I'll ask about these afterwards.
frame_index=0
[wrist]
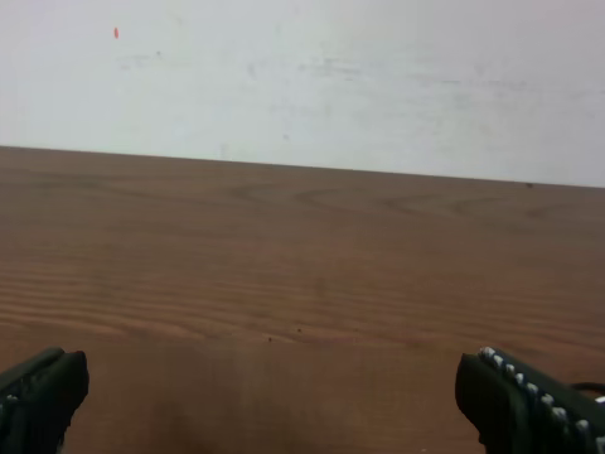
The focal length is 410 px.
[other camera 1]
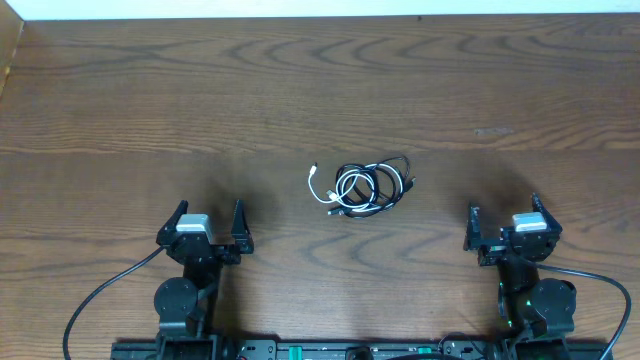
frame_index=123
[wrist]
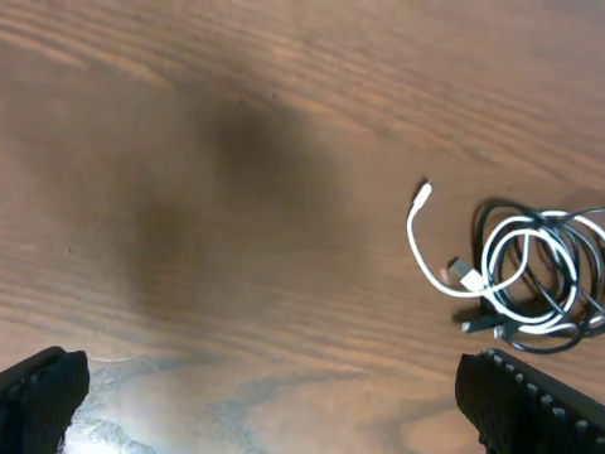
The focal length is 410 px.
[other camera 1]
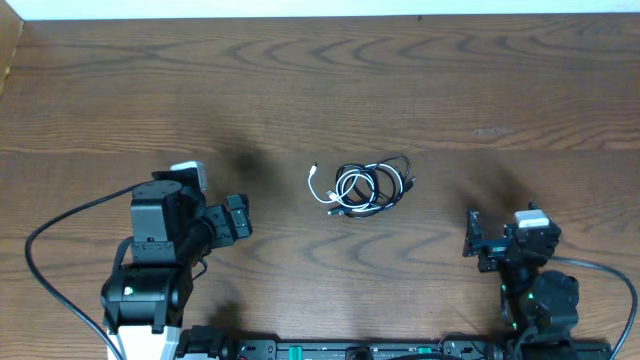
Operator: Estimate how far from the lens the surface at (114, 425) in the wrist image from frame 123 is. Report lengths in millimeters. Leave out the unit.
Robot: 235
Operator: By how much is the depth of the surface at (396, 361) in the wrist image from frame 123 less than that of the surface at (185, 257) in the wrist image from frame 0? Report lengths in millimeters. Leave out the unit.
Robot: 102
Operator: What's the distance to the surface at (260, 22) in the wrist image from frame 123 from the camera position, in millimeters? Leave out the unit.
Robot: 327
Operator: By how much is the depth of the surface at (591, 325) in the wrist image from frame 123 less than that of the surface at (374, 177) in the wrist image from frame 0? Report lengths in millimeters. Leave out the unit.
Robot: 264
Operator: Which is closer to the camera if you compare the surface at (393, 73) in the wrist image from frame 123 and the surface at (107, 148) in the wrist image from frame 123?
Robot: surface at (107, 148) in the wrist image from frame 123
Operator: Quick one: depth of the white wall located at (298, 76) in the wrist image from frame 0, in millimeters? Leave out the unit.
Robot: 553
